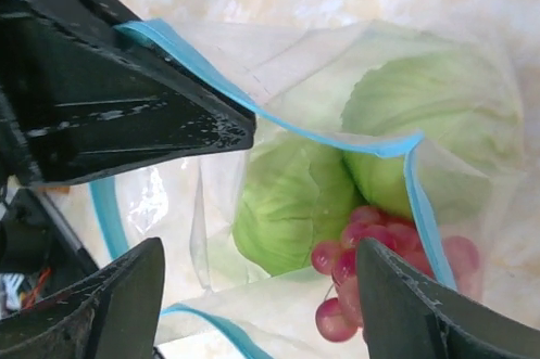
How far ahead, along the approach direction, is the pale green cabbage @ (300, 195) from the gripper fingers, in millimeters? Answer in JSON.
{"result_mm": 83}
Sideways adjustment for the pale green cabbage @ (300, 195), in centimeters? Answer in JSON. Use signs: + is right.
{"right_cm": 1.9}
